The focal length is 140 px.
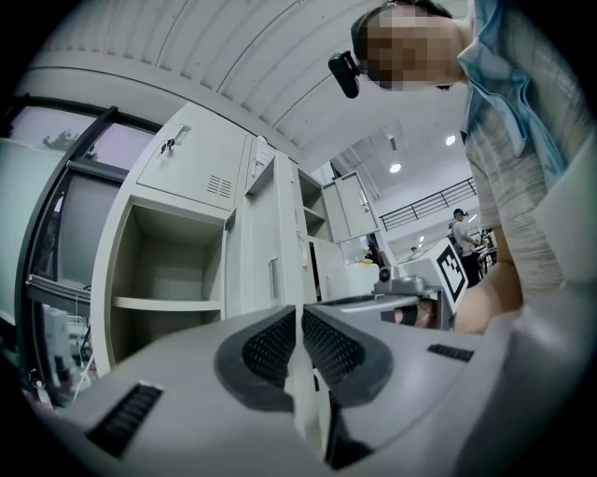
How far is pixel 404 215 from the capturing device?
432.0 cm

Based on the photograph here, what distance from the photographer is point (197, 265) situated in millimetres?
541

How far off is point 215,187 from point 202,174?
52mm

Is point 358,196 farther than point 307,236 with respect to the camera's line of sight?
Yes

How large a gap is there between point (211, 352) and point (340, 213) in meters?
0.79

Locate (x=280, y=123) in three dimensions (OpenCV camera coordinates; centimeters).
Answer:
(-21.7, -125.4, 126.0)

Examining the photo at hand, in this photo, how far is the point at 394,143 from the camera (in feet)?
9.84

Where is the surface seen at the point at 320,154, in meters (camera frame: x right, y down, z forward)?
(0.234, -0.992, 1.486)

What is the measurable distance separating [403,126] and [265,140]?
4078 millimetres

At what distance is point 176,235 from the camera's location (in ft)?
1.28

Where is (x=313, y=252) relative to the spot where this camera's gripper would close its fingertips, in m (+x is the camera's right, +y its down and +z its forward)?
(0.044, -0.003, 0.421)

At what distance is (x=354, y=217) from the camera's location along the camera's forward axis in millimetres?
721

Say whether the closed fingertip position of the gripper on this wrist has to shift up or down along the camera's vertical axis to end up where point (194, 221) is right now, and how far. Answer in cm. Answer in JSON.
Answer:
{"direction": "up", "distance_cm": 9.8}

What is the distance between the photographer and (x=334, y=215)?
786 mm

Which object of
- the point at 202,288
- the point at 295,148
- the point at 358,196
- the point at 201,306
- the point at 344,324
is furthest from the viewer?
the point at 295,148

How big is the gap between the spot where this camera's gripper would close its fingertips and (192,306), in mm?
297

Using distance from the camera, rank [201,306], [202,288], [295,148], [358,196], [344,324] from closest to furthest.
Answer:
[344,324], [201,306], [202,288], [358,196], [295,148]

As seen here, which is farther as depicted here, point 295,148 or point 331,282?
point 295,148

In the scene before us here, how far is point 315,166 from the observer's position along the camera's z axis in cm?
164.1

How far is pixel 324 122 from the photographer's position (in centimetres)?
127.1

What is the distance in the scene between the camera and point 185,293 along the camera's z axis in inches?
18.74

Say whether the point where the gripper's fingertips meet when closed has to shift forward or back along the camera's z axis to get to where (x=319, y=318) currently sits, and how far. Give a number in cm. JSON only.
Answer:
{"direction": "back", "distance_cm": 2.3}

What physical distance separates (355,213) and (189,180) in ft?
2.37

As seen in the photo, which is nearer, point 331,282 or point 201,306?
point 201,306

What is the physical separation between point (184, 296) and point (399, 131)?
15.787ft

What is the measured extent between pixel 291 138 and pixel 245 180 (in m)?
1.44

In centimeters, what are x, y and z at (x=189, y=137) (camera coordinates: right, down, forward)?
(-32.9, -30.3, 29.8)
